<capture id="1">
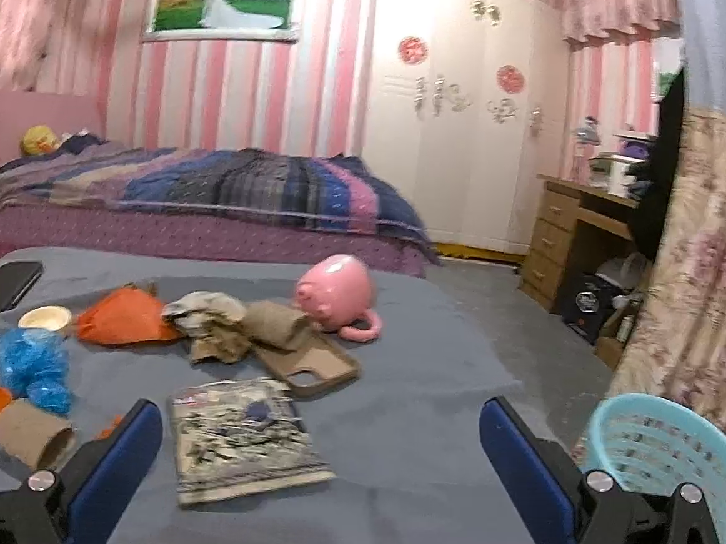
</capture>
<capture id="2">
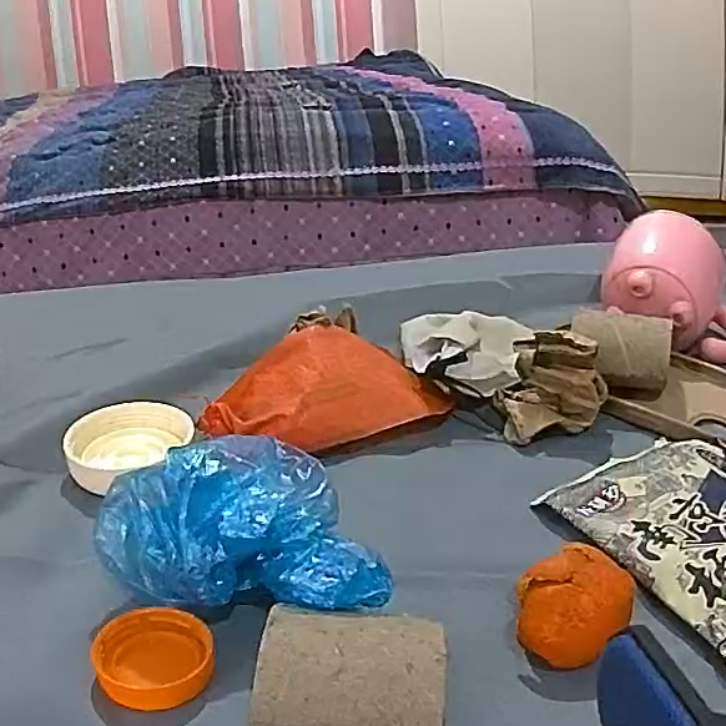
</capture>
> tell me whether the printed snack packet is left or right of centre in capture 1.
left
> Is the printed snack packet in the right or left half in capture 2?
right
